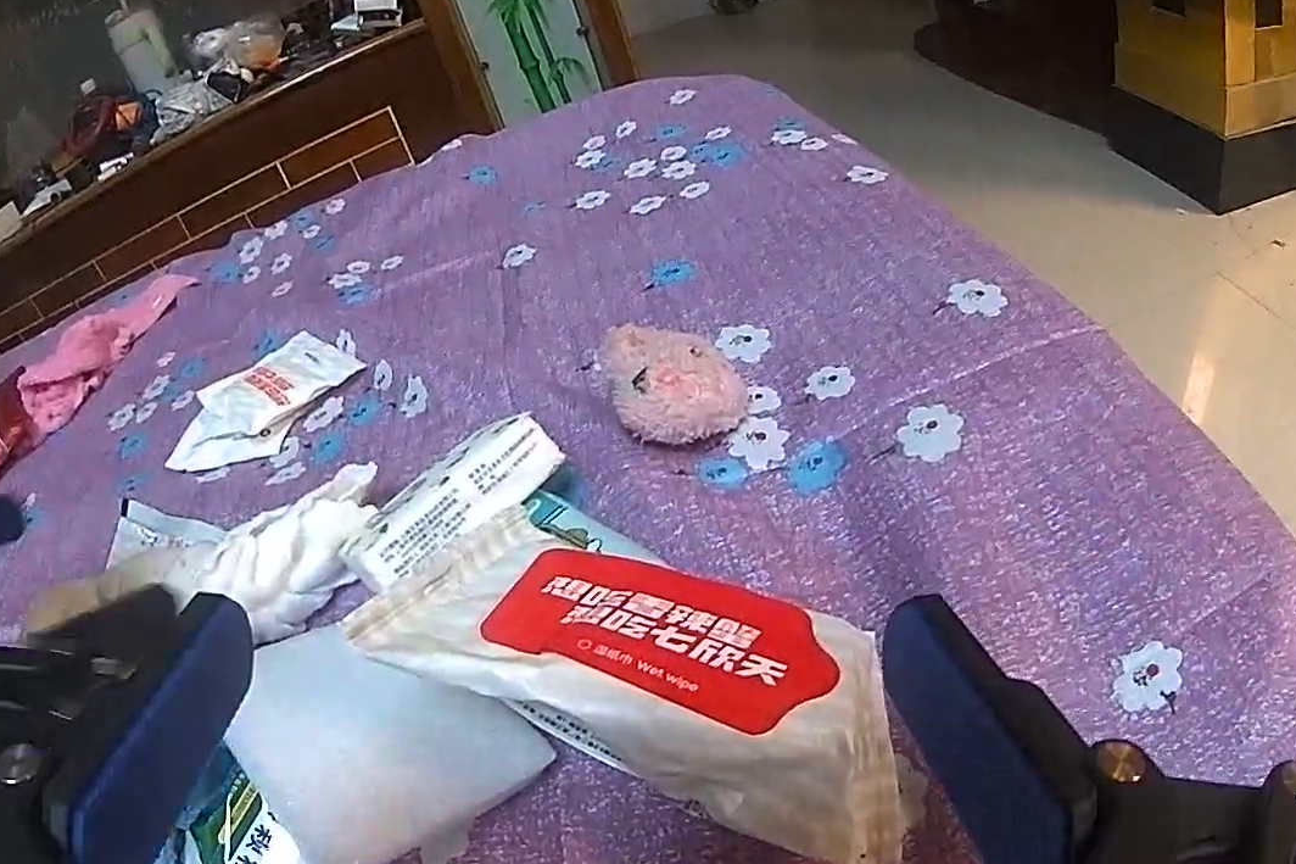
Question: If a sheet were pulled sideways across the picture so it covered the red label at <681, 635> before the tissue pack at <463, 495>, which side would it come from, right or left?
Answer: right

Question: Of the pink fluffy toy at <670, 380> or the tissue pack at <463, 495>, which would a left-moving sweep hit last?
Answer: the tissue pack

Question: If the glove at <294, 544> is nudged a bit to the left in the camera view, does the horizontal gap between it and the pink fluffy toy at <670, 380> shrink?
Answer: no

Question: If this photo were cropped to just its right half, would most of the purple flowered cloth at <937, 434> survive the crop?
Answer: yes

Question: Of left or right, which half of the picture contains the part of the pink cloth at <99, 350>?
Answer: left

